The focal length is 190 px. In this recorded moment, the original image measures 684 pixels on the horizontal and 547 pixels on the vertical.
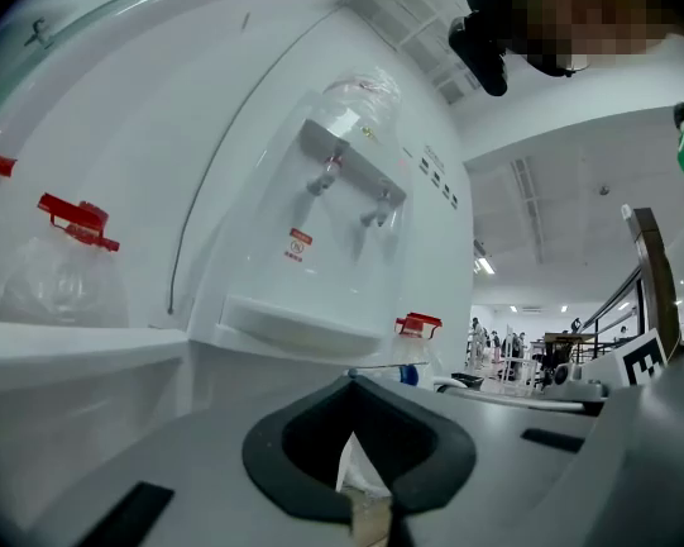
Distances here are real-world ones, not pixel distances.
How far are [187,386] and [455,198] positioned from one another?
1644 mm

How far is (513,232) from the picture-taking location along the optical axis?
363.3cm

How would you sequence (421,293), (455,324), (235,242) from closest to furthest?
(235,242) → (421,293) → (455,324)

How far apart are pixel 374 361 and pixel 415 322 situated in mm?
301

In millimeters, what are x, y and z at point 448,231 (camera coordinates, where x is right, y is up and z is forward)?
(659, 273, 1087)

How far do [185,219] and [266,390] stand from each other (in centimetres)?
39.5

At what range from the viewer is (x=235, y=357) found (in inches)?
8.30

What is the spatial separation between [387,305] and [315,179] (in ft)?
0.80

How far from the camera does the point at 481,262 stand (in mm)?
4681

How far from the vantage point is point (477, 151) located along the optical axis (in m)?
1.44

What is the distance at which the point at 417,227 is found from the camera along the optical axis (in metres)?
0.88

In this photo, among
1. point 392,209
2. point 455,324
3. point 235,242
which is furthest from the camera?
point 455,324

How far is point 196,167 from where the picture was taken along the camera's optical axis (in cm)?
37.1

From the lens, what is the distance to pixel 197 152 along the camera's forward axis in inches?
14.65

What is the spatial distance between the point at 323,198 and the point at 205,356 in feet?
0.92

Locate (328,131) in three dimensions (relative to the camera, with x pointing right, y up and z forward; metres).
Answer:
(-0.024, 0.235, 0.277)

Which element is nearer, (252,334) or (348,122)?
(252,334)

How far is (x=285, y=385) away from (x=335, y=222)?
26.4 centimetres

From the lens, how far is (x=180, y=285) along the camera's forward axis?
34.2 cm

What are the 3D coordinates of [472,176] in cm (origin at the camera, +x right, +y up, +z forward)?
(134.1, 103.4, 164.9)

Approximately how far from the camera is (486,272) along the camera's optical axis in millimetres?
5145

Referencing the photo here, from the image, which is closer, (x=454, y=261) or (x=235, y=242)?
(x=235, y=242)

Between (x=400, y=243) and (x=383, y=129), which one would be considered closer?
(x=400, y=243)
